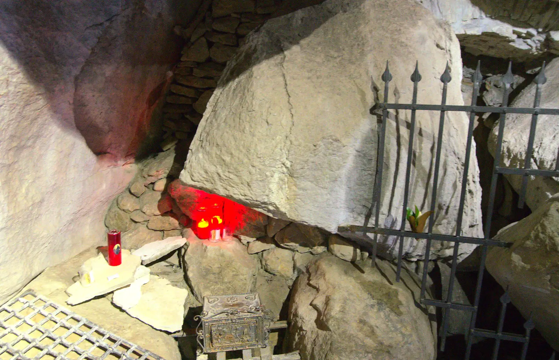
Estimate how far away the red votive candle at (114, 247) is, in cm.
356.4
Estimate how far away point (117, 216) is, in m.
4.16
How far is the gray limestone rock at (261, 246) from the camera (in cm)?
390.8
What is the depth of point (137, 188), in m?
4.20
